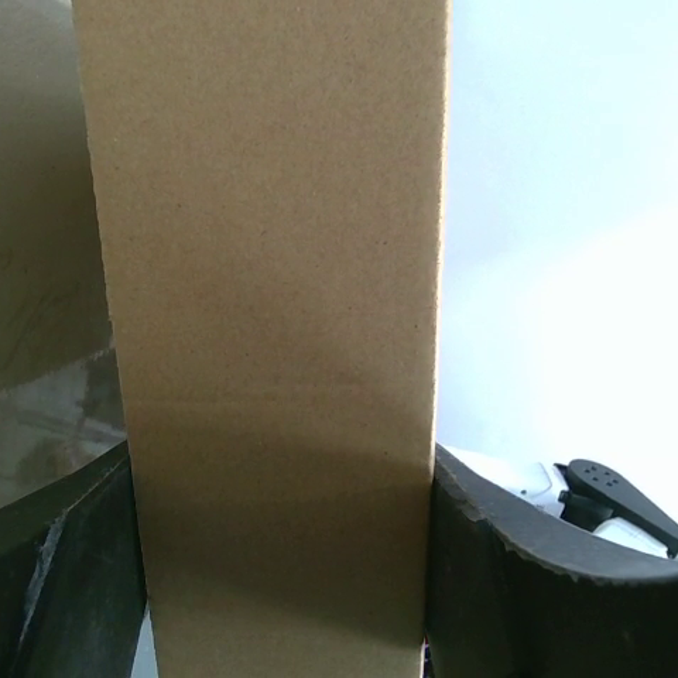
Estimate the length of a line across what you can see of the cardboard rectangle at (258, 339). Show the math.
Physical span ≈ 6.1 cm
Endpoints: (116, 339), (434, 339)
Span in pixels = 434 - 116 = 318 px
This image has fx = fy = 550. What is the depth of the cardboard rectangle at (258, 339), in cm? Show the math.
Depth = focal length * physical span / span in pixels = 550 * 6.1 / 318 = 10.6 cm
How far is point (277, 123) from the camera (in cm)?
9.8
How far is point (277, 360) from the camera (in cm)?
10.8
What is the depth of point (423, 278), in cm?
10.4
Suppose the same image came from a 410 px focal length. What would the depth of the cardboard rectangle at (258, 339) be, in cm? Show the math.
Depth = focal length * physical span / span in pixels = 410 * 6.1 / 318 = 7.9 cm
